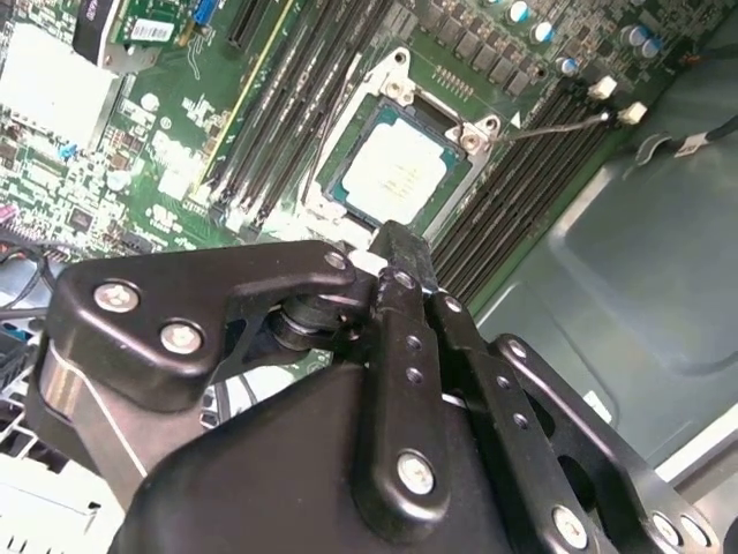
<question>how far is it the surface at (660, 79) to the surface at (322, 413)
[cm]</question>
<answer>24.5 cm.</answer>
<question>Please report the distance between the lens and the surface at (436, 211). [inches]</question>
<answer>9.8 in.</answer>
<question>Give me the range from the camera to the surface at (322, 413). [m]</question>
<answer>0.076 m.</answer>
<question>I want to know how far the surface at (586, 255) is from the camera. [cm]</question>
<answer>22.3 cm.</answer>
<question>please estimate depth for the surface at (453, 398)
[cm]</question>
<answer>9.7 cm.</answer>
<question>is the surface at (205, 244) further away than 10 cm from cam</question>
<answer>Yes.</answer>
